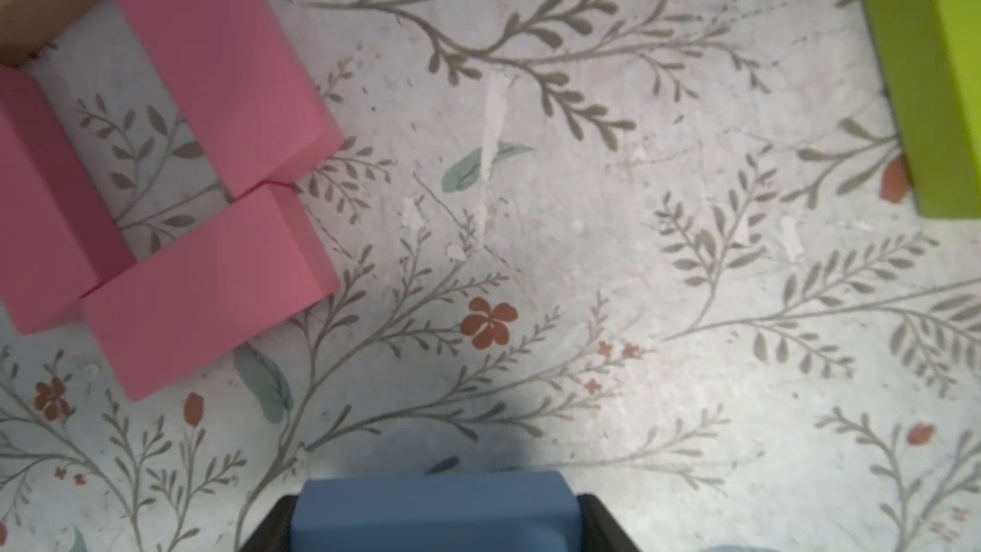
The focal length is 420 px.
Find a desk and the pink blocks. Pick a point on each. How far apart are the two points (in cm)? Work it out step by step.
Desk: pixel (549, 230), depth ≈ 10.9 cm
Pink blocks: pixel (200, 268), depth ≈ 10.4 cm
Offset across the image ≈ 8.8 cm
Depth offset = 10.9 - 10.4 = 0.5 cm
Total distance = √(offset across the image² + depth offset²) = √(8.8² + 0.5²) = 8.8 cm
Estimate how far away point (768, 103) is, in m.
0.100
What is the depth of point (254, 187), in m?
0.102
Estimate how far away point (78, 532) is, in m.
0.134
